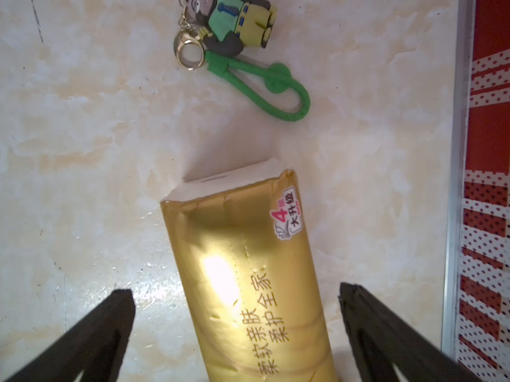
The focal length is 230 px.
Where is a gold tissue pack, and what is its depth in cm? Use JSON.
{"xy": [243, 258], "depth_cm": 12.5}
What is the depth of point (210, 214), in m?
0.12
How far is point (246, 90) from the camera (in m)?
0.19
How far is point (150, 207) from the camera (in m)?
0.20
